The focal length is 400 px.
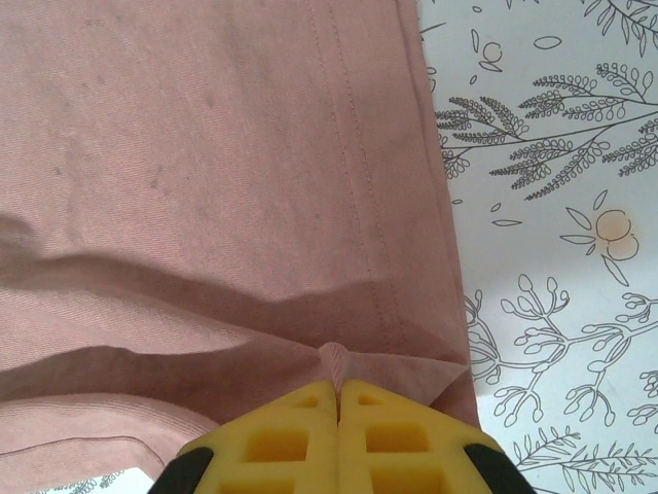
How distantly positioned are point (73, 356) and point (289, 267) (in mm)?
85

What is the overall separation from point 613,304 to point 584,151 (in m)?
0.05

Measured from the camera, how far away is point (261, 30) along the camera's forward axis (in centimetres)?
12.9

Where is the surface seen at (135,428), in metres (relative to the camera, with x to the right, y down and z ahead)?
(-0.069, 0.063, 0.138)

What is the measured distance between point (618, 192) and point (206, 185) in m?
0.13

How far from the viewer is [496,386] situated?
0.14 m

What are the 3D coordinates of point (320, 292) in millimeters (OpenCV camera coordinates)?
(-4, 15, 135)

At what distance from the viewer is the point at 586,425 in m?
0.14

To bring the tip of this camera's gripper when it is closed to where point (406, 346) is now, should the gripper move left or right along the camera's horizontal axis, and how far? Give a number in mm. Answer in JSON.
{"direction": "right", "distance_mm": 24}

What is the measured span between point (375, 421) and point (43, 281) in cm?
12.5

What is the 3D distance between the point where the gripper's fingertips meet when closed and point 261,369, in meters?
0.05

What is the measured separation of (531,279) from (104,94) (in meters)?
0.16

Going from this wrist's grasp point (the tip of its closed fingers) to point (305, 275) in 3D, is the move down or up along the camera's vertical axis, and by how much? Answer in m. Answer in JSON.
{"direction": "up", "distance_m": 0.026}

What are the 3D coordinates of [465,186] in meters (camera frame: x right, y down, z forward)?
(0.043, -0.020, 0.131)

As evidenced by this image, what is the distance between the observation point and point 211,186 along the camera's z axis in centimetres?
13.4

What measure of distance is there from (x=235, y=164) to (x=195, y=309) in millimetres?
51

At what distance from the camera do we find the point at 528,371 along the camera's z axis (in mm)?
137

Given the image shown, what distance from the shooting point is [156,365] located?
0.14 meters

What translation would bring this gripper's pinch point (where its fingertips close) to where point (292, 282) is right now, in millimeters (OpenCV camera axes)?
(-14, -24, 42)

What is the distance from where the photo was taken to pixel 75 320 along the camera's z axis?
135mm

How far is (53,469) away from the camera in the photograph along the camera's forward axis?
0.15 metres

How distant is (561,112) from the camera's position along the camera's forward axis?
12.5 centimetres
